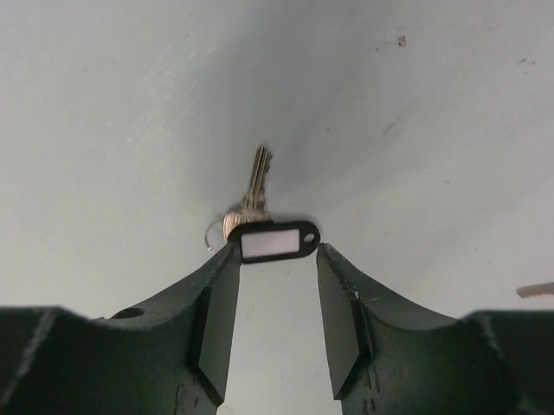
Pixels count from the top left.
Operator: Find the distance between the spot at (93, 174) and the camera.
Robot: Its depth is about 15.4 centimetres.
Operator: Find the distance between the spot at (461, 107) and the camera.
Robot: Its depth is about 15.8 centimetres.
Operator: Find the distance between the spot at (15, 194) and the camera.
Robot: Its depth is about 15.5 centimetres.
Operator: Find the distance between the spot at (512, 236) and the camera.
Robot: Its depth is about 19.9 centimetres.
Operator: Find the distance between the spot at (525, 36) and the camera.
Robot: Its depth is about 14.8 centimetres.
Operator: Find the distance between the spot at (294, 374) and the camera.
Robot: Its depth is about 24.0 centimetres.
